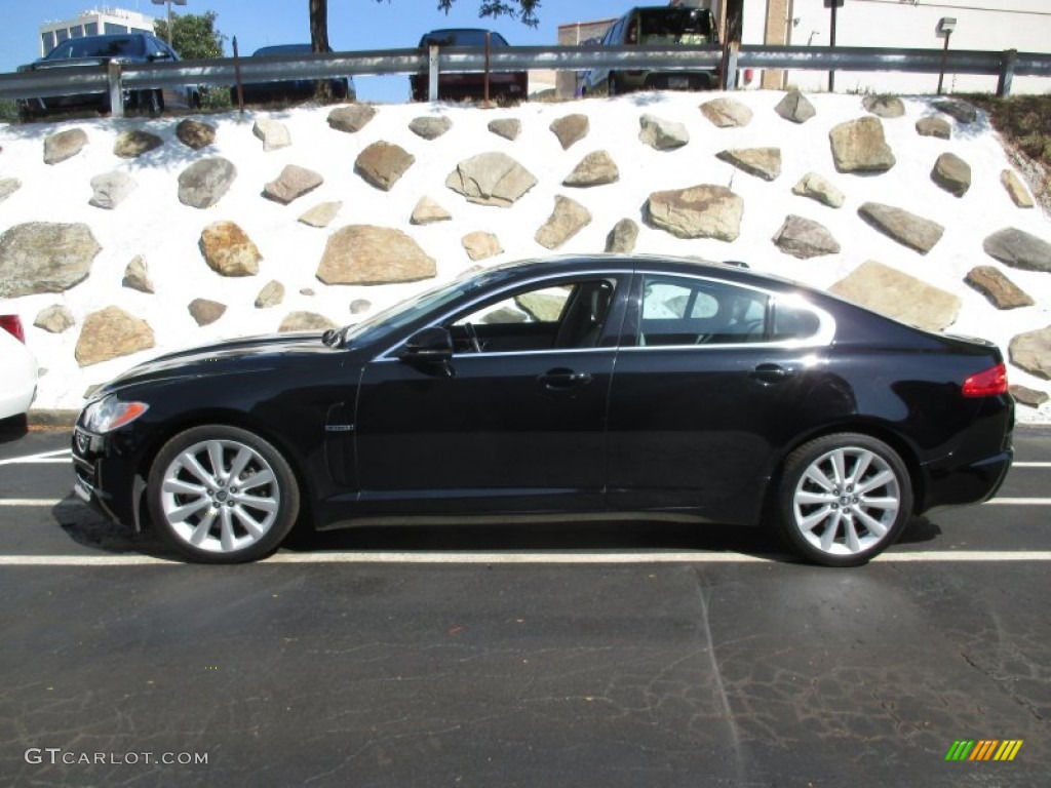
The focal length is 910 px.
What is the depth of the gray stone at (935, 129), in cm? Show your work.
Endpoints: (915, 123), (951, 129)
True size ≈ 40.4 cm
Apparent size = sqrt((951 - 915)^2 + (129 - 123)^2) = 36 px
Depth = focal length * true size / apparent size = 910 * 40.4 / 36 = 1021.2 cm
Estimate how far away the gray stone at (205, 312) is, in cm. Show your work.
Endpoints: (187, 309), (226, 309)
True size ≈ 38.4 cm
Apparent size = 226 - 187 = 39 px
Depth = focal length * true size / apparent size = 910 * 38.4 / 39 = 896.0 cm
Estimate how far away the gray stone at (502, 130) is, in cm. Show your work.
Endpoints: (487, 128), (521, 128)
True size ≈ 37.4 cm
Apparent size = 521 - 487 = 34 px
Depth = focal length * true size / apparent size = 910 * 37.4 / 34 = 1001.0 cm
